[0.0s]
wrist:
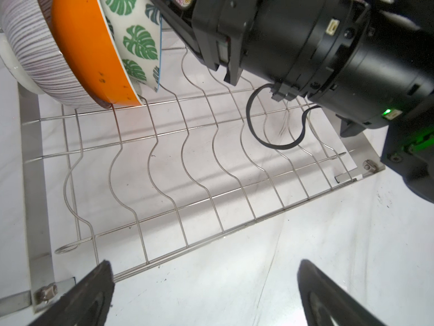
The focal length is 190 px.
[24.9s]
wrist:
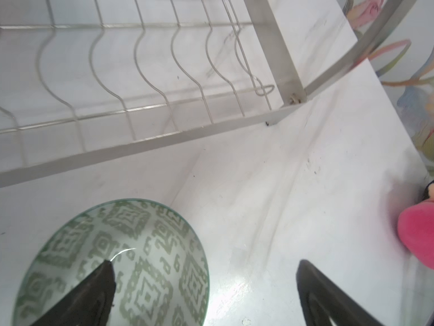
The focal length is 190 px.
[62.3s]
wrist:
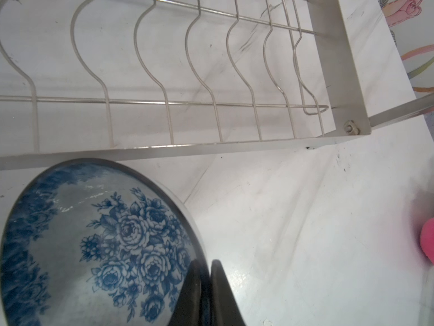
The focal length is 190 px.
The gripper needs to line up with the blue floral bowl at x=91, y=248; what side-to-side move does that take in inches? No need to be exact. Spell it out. Left three inches
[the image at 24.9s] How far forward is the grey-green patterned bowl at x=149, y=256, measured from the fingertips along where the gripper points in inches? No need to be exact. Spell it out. Three inches
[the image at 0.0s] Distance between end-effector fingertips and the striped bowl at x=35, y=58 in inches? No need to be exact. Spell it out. Seven inches
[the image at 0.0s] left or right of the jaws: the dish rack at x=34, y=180 Left
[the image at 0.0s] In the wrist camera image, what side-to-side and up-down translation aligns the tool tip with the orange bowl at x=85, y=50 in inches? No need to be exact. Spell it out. Left four inches and up four inches
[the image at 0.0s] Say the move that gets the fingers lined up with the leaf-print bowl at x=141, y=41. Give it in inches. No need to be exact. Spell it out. Left two inches and up four inches
